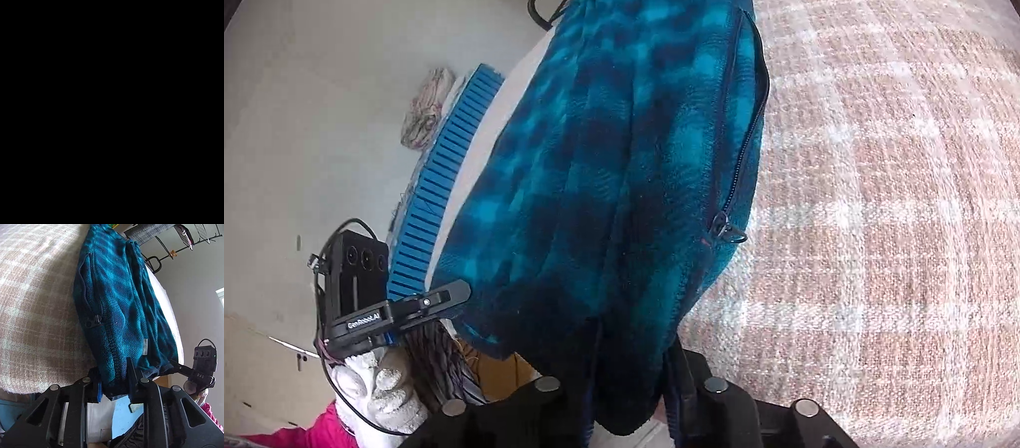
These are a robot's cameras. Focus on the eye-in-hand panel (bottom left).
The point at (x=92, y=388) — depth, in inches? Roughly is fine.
About 3 in.
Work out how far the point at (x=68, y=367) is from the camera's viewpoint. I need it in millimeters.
About 124 mm.
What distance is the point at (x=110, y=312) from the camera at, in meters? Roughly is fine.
About 0.11 m.
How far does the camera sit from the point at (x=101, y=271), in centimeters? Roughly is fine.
About 15 cm.
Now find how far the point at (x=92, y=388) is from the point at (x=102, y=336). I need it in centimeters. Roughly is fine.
About 5 cm.
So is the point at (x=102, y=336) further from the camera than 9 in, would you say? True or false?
False.
